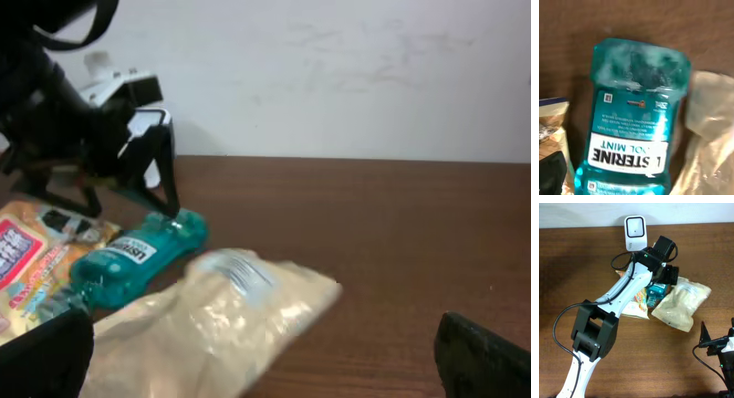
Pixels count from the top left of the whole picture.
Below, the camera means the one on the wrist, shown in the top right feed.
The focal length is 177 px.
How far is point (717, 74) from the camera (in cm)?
17.6
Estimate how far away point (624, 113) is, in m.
0.121
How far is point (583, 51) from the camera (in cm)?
14.9
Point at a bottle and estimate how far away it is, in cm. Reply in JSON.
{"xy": [633, 119], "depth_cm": 12.2}
